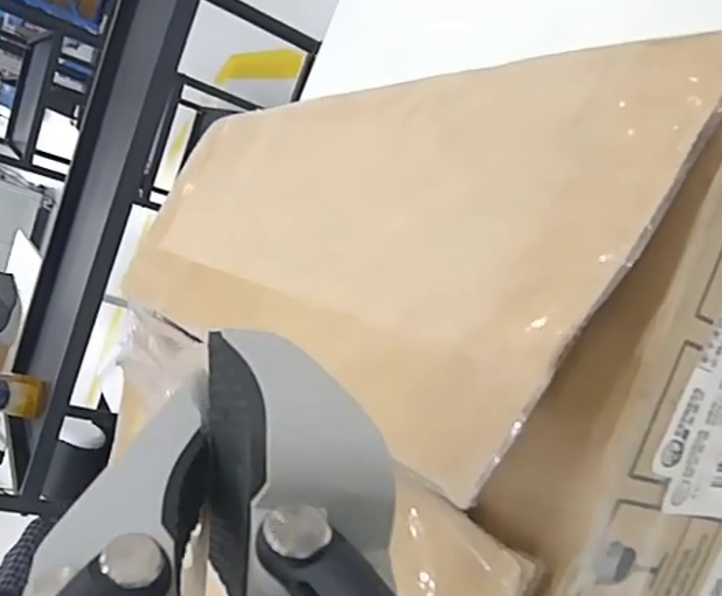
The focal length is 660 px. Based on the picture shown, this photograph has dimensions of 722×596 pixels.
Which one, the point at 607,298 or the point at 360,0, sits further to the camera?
the point at 360,0

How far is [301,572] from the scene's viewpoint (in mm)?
78

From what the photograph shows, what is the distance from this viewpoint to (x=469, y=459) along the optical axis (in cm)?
16.4

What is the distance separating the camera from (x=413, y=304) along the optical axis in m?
0.20

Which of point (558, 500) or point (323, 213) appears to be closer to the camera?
point (558, 500)

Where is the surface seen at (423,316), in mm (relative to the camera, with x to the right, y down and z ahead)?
(17, 7, 198)

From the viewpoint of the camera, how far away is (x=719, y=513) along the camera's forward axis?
18.7cm

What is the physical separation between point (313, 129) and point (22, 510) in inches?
28.58

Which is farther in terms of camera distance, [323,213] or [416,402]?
[323,213]

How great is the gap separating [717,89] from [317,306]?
0.440 ft

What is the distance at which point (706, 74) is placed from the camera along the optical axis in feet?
0.52

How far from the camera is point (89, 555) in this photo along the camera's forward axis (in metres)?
0.08

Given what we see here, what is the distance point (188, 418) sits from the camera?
0.10 meters

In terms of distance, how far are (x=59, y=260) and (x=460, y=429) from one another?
3.033 ft

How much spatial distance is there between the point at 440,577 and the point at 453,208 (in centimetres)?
10.5

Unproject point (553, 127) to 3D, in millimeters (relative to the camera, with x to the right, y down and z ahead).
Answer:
(50, -44, 189)

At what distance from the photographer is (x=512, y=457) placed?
0.569 ft
